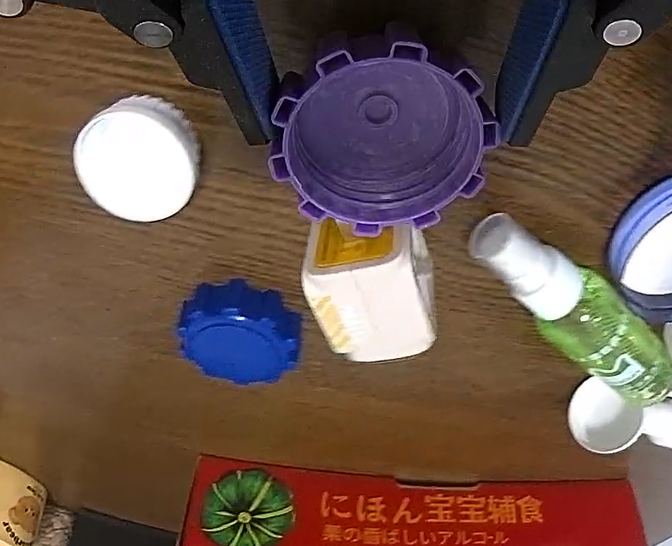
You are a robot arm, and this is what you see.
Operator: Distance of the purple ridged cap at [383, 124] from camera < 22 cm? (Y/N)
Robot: Y.
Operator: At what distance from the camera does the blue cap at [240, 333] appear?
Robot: 20 cm.
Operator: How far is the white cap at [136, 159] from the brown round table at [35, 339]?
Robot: 16 cm.
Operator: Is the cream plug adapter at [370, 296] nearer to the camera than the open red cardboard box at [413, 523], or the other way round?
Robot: The cream plug adapter.
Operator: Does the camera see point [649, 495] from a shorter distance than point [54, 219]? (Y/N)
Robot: N.
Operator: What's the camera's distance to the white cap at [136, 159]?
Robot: 15 cm.
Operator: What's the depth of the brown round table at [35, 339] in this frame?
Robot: 25 cm.
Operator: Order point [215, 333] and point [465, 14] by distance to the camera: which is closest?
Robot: Point [465, 14].
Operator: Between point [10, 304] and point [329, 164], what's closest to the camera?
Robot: Point [329, 164].
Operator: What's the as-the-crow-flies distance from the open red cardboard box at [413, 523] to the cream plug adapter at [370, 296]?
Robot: 22 cm.
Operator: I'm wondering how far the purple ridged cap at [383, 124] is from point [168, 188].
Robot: 7 cm.
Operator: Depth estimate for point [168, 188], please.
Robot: 16 cm.
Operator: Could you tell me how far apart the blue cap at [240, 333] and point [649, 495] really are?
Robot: 39 cm.
